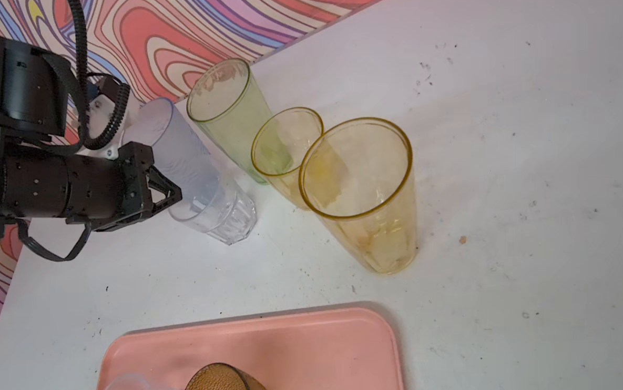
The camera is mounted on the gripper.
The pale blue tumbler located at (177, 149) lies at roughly 412 millimeters from the camera.
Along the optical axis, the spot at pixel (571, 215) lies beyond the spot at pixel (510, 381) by 50 millimeters.
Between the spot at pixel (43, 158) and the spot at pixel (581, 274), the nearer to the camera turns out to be the spot at pixel (43, 158).
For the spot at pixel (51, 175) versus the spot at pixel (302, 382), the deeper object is the spot at pixel (302, 382).
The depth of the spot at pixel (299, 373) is 342 millimeters.
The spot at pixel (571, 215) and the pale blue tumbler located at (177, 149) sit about 391 millimeters from each other.
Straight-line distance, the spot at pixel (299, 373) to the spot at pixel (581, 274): 248 millimeters.
